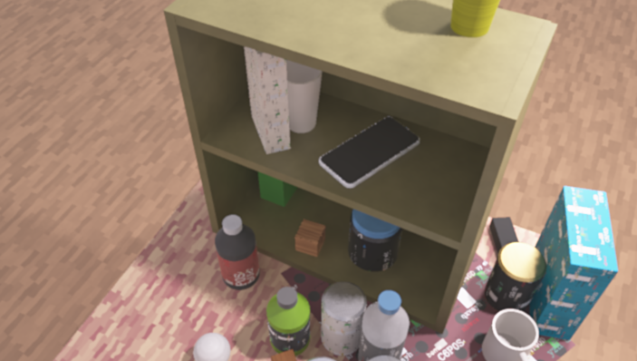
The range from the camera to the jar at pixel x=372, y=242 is 95 cm.
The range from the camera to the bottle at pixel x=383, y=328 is 80 cm.
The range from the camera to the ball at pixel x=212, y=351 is 88 cm.
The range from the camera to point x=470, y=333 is 96 cm.
